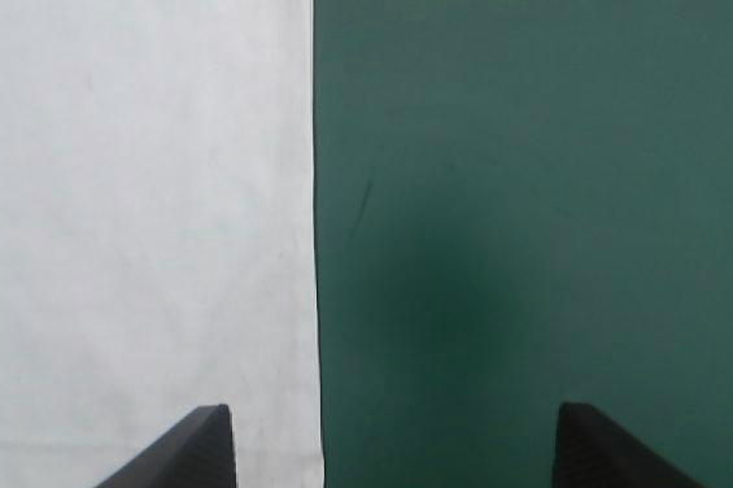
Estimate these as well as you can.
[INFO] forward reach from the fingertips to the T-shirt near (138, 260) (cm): 16
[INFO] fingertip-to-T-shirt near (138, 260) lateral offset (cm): 11 left
